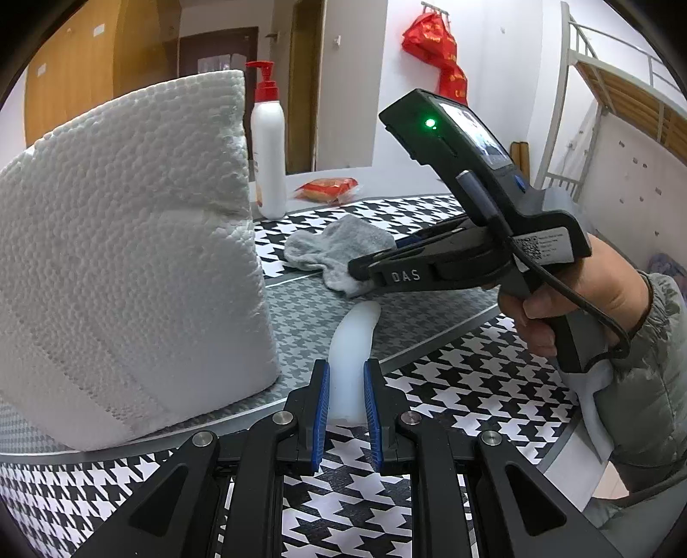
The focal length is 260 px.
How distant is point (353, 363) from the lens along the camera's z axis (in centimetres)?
11.9

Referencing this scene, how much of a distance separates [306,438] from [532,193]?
0.509ft

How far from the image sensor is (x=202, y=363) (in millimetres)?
108

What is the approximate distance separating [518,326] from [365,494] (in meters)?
0.137

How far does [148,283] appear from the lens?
71mm

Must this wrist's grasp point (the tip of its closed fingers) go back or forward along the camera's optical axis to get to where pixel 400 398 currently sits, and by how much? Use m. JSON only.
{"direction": "back", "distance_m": 0.043}

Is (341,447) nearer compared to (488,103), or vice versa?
(341,447)

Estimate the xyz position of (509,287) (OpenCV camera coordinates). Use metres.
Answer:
(0.090, -0.006, 0.125)

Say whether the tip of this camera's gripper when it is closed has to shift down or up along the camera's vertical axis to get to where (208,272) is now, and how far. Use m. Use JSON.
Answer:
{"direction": "up", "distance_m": 0.044}

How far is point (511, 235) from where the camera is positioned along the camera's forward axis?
9.9cm

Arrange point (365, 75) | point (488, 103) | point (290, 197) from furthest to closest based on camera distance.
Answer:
point (488, 103) > point (365, 75) > point (290, 197)

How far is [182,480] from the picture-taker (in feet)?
0.152

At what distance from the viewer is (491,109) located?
128.7 centimetres

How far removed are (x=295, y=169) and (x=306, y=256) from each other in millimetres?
2741

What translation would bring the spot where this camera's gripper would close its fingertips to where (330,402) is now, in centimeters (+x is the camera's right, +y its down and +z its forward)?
(-0.6, 1.0, -2.3)

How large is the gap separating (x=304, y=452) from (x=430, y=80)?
164.2cm

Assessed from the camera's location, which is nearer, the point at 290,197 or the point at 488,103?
the point at 290,197

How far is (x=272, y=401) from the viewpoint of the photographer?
0.148 m

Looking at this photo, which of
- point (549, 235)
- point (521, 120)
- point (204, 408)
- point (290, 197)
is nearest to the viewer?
point (549, 235)

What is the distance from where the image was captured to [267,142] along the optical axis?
243 millimetres

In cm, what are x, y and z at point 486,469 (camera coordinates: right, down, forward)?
(3.5, 4.3, 4.9)

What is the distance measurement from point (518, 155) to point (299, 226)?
7.578 ft

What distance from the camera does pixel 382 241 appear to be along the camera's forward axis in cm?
23.1

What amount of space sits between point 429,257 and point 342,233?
0.441 feet

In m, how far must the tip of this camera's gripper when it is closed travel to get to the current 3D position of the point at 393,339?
0.068

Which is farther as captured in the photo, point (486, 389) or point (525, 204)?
point (486, 389)

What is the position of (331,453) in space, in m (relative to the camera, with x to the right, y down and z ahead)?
(-0.008, 0.085, 0.128)
